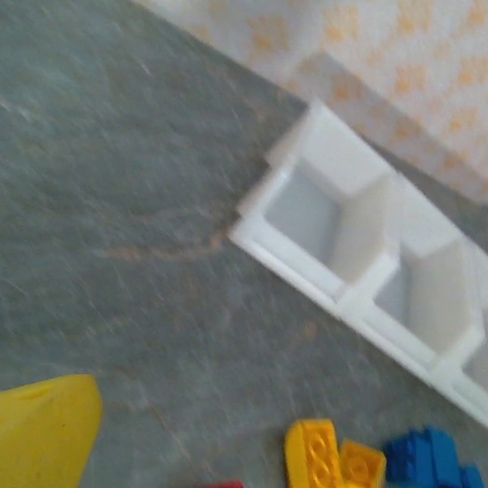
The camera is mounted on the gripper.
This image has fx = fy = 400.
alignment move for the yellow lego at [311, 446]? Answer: right by 14 mm / down by 176 mm
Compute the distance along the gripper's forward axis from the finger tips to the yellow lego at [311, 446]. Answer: 120 mm
